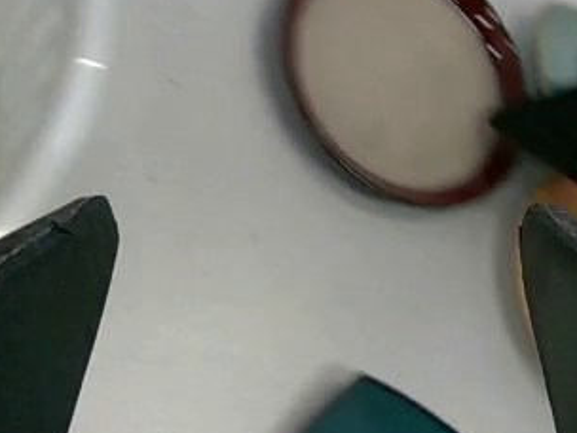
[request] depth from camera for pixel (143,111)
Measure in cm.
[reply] about 43.0 centimeters
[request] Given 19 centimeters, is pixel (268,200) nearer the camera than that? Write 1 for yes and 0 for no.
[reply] 0
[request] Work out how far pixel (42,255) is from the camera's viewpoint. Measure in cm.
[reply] about 12.1 centimeters
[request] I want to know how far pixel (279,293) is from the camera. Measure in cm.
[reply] about 44.0 centimeters
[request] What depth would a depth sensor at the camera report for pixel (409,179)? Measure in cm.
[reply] about 50.0 centimeters
